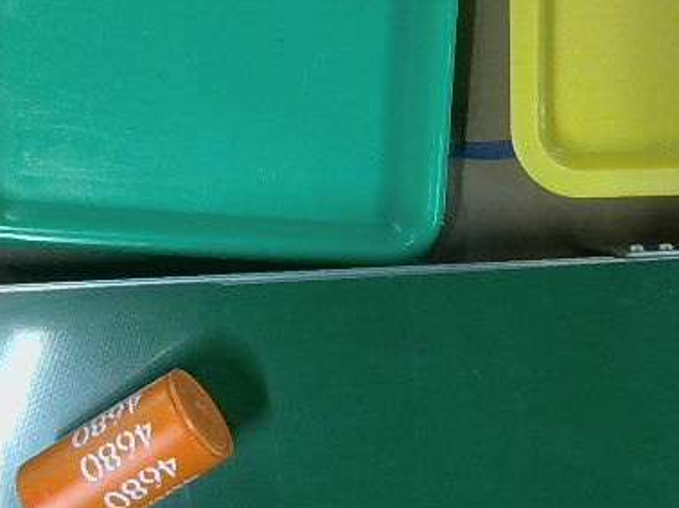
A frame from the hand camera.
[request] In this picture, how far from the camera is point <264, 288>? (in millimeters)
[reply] Looks like 391mm.
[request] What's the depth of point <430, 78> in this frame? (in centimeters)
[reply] I'd say 42.6cm.
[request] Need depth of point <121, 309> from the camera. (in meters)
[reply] The depth is 0.394m.
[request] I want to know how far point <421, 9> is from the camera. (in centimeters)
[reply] About 43.5cm from the camera.
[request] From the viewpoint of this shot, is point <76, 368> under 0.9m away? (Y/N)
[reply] Y.
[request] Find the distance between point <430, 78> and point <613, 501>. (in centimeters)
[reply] My estimate is 23.3cm.
